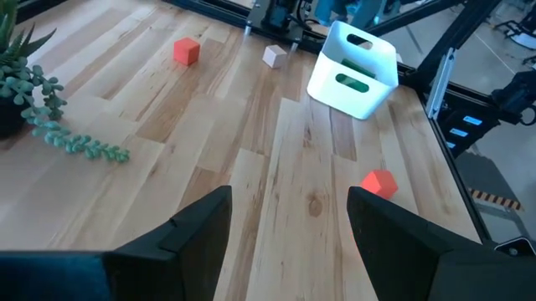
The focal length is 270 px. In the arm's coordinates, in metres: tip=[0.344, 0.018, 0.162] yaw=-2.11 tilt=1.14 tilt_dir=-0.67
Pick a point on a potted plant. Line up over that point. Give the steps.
Potted plant: pixel (23, 79)
Spot straight below the gripper: below the image
Offset right in the image ≈ -0.228 m
Offset up in the image ≈ 0.168 m
Image right, in the arm's axes = (cos(yaw), sin(yaw)) = (cos(-2.11), sin(-2.11)) = (-0.513, -0.858)
Image up, in the arm's axes = (-sin(yaw), cos(yaw)) = (0.858, -0.513)
Move = offset right * image right + offset up * image up = -0.228 * (-0.513, -0.858) + 0.168 * (0.858, -0.513) = (0.261, 0.109) m
Goal = tip + move = (0.344, 0.018) + (0.261, 0.109) = (0.605, 0.127) m
Length of the move = sqrt(0.261^2 + 0.109^2) = 0.283 m
Lined up already (within 0.02 m)? 0.283 >= 0.02, so no
